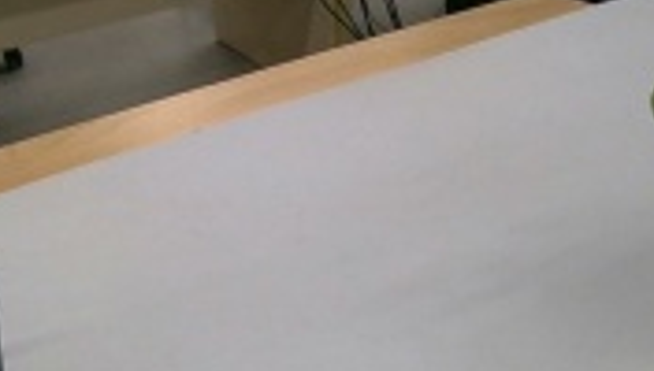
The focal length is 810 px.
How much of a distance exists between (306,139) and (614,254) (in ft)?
0.606

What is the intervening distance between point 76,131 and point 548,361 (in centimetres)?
35.4

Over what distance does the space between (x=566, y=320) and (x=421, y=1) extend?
1.703 m

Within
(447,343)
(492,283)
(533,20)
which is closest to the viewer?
(447,343)

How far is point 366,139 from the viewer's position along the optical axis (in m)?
0.470

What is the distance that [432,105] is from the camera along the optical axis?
0.506 metres

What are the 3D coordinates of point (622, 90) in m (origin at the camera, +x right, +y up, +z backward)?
(0.183, 0.058, -0.515)

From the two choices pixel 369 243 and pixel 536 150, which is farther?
pixel 536 150

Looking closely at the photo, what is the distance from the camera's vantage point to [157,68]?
7.127ft

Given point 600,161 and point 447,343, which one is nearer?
point 447,343

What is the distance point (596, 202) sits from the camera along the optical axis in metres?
0.408

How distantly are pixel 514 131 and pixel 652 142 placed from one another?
0.074 metres

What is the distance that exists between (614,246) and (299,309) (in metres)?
0.150

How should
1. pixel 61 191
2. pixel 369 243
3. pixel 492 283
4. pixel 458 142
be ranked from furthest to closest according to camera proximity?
pixel 458 142
pixel 61 191
pixel 369 243
pixel 492 283

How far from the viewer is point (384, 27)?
191.6 centimetres

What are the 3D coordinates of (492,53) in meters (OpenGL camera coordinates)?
(0.114, 0.090, -0.572)

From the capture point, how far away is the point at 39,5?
145.7 centimetres

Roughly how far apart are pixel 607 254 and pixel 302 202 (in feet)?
0.486

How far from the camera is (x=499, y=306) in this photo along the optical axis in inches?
13.36

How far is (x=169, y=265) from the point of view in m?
0.368

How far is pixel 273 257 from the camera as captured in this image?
37.2 cm

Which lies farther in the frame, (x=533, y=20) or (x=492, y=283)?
(x=533, y=20)

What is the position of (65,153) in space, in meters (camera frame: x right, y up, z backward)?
(-0.167, 0.020, -0.505)
